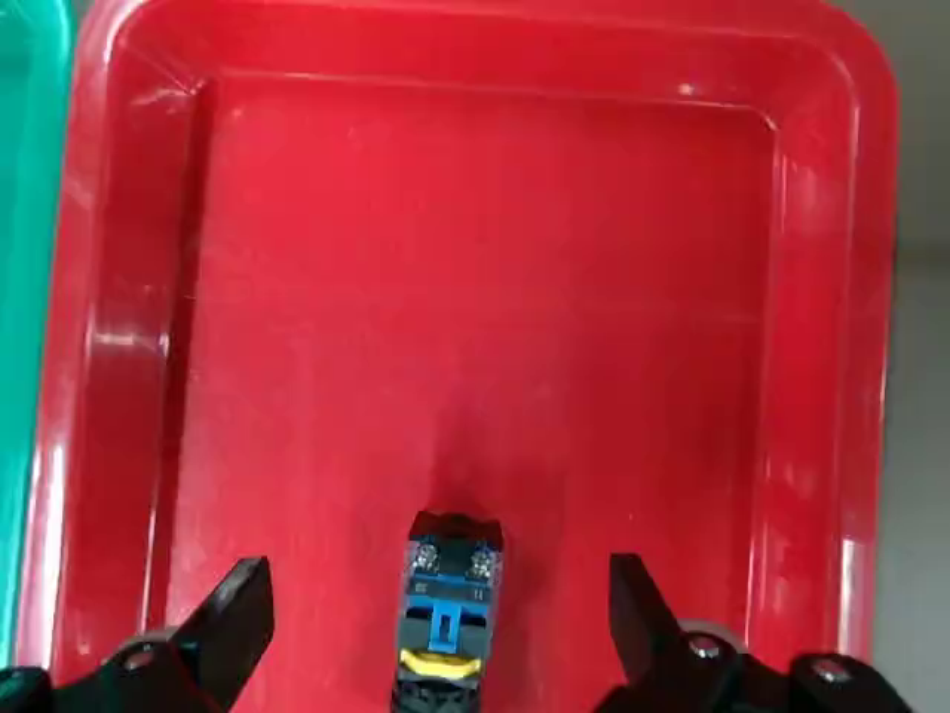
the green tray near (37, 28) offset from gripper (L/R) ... Left by 13.4 centimeters
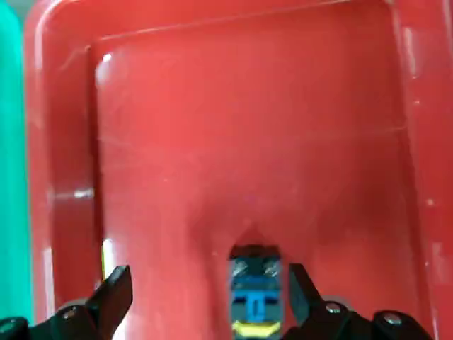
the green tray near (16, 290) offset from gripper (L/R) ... Left by 12.6 centimeters
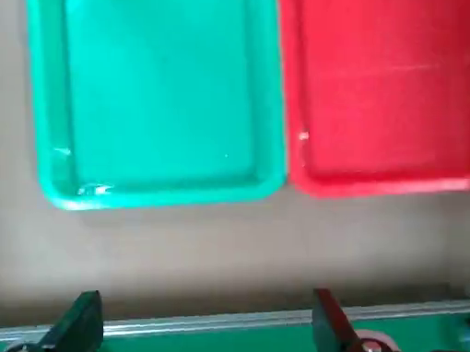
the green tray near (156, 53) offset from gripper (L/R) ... Left by 7.5 centimeters
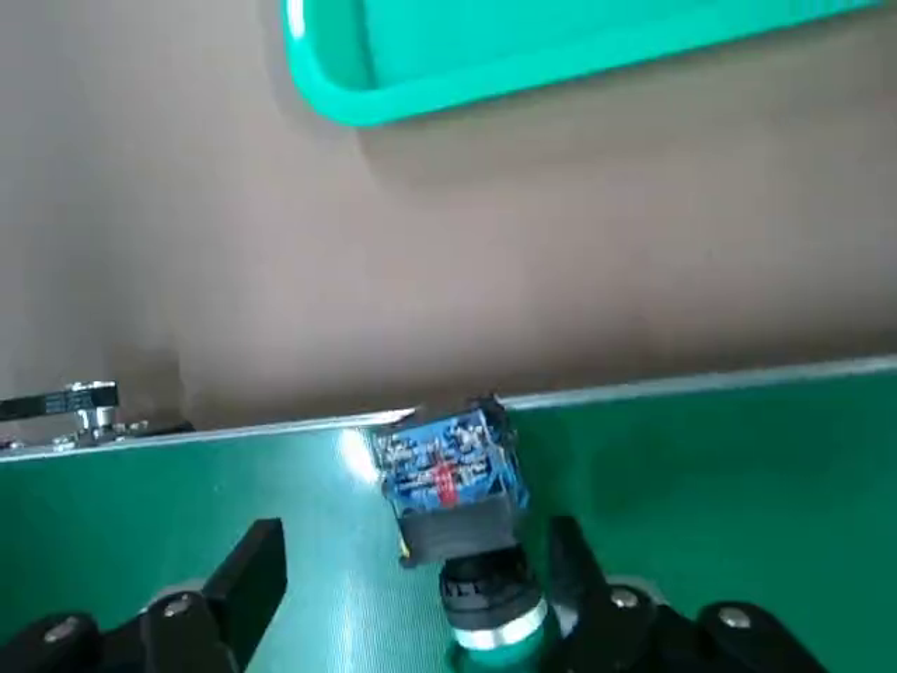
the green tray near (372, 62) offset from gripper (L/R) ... Left by 2.9 centimeters
